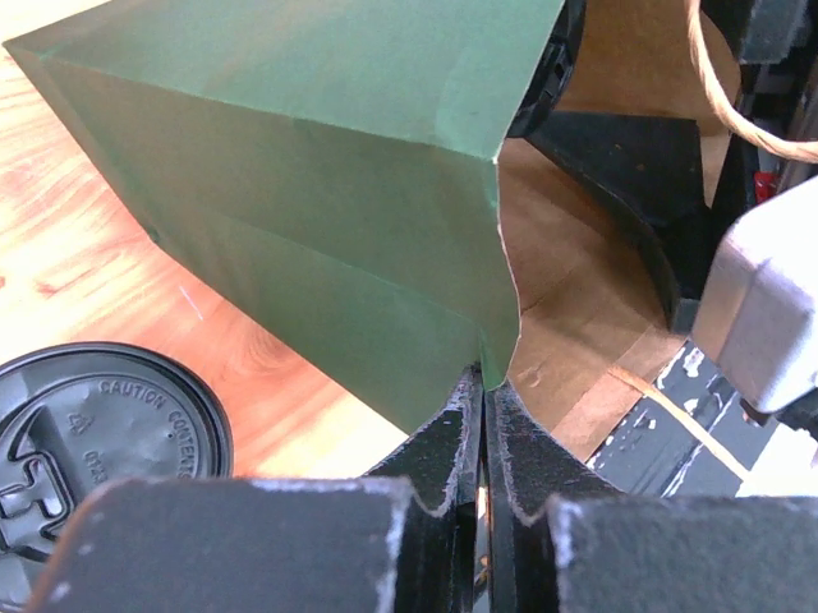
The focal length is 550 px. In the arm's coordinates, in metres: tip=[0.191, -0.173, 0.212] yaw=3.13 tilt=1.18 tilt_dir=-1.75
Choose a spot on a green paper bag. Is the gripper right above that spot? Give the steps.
Green paper bag: pixel (289, 124)
Going straight down, the gripper lands at: (350, 418)
Offset right in the image ≈ -0.057 m
Offset up in the image ≈ 0.049 m
Image right, in the arm's axes = (cos(yaw), sin(yaw)) = (cos(3.13), sin(3.13)) = (-1.000, 0.012)
Image up, in the arm's axes = (-sin(yaw), cos(yaw)) = (-0.012, -1.000)
Move = offset right * image right + offset up * image up = -0.057 * (-1.000, 0.012) + 0.049 * (-0.012, -1.000) = (0.056, -0.050) m
Target = tip + move = (0.191, -0.173) + (0.056, -0.050) = (0.247, -0.223) m
Distance to move = sqrt(0.056^2 + (-0.050)^2) = 0.075 m
Lined up (within 0.02 m)? 0.075 >= 0.02, so no
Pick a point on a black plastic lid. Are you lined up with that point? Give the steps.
Black plastic lid: pixel (93, 414)
Going straight down, the gripper lands at: (350, 418)
Offset right in the image ≈ -0.106 m
Offset up in the image ≈ -0.009 m
Image right, in the arm's axes = (cos(yaw), sin(yaw)) = (cos(3.13), sin(3.13)) = (-1.000, 0.012)
Image up, in the arm's axes = (-sin(yaw), cos(yaw)) = (-0.012, -1.000)
Move = offset right * image right + offset up * image up = -0.106 * (-1.000, 0.012) + (-0.009) * (-0.012, -1.000) = (0.106, 0.008) m
Target = tip + move = (0.191, -0.173) + (0.106, 0.008) = (0.297, -0.165) m
Distance to move = sqrt(0.106^2 + 0.008^2) = 0.106 m
Lined up (within 0.02 m)? 0.106 >= 0.02, so no
